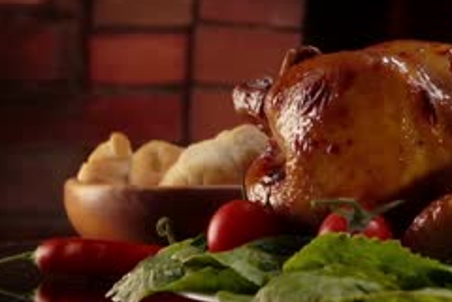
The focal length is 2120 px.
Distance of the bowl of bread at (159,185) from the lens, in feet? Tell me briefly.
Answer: 4 ft, roughly.
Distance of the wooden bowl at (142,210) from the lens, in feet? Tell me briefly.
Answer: 4 ft, roughly.
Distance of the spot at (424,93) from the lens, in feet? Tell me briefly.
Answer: 3 ft, roughly.
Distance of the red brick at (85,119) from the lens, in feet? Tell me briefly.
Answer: 7 ft, roughly.
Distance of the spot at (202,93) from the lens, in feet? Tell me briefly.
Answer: 7 ft, roughly.
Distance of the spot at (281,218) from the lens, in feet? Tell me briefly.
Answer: 3 ft, roughly.
